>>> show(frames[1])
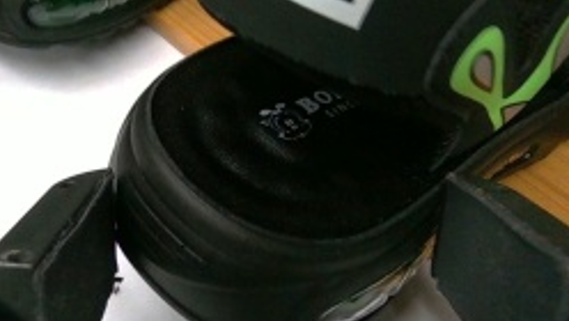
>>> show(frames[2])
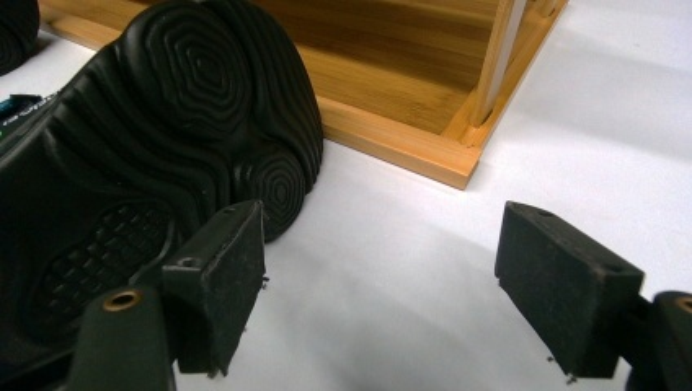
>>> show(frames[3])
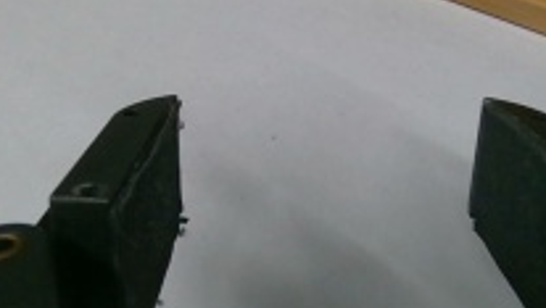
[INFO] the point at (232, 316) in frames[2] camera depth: 0.072 m
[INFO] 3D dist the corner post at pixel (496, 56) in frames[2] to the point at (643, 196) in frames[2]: 0.088 m
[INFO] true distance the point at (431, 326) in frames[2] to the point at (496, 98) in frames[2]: 0.129 m
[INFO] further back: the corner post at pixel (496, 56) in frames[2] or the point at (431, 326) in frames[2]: The corner post at pixel (496, 56) in frames[2]
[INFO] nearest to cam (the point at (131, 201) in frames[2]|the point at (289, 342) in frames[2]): The point at (131, 201) in frames[2]
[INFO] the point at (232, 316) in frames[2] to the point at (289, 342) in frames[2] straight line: 0.057 m
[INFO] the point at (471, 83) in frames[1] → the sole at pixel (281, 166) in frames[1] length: 0.041 m
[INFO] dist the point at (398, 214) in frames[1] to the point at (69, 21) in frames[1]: 0.122 m
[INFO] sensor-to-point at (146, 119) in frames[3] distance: 0.089 m
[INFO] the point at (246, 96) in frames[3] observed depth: 0.158 m
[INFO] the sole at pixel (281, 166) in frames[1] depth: 0.084 m
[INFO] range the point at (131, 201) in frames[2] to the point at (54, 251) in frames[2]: 0.021 m
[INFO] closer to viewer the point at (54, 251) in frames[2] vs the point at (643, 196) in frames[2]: The point at (54, 251) in frames[2]
